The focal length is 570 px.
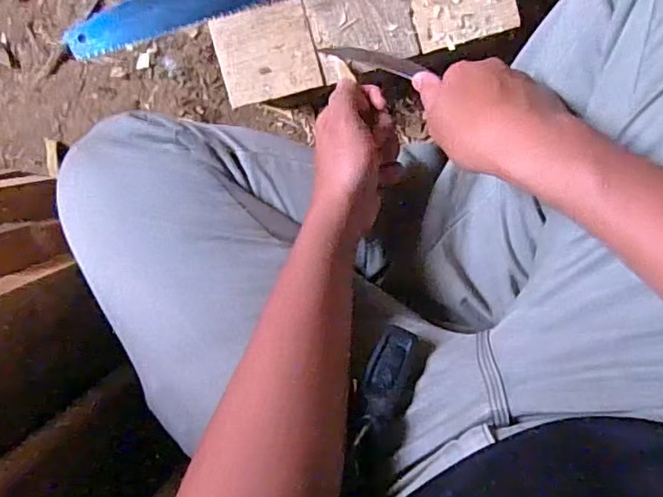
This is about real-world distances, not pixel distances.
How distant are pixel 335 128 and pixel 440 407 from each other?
0.21 metres

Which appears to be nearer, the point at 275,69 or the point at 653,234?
the point at 653,234

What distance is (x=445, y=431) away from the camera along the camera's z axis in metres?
0.37

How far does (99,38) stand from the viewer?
1.743 feet

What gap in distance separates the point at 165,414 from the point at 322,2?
364mm

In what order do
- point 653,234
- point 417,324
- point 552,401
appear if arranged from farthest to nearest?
point 417,324 → point 552,401 → point 653,234

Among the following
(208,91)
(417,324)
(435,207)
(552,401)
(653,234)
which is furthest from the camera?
(208,91)

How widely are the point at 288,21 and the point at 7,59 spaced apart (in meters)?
0.35

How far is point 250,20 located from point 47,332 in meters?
0.32

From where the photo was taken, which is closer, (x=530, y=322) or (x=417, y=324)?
(x=530, y=322)

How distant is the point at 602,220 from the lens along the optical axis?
290 millimetres

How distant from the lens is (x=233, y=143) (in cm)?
48.0

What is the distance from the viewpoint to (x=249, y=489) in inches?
12.82

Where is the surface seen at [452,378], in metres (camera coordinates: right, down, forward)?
(0.082, 0.086, 0.395)

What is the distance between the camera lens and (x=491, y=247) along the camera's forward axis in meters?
0.47

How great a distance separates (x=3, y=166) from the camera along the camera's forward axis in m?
0.67

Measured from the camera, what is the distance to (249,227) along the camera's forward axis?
0.46 m

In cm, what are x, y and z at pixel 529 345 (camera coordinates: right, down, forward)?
(12.9, 6.1, 37.3)

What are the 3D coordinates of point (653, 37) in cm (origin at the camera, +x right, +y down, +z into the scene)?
(19.4, -12.7, 32.8)

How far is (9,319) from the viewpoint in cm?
46.8

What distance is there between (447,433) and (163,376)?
21.9cm

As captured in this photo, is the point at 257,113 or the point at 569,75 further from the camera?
the point at 257,113

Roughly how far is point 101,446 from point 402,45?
0.43m
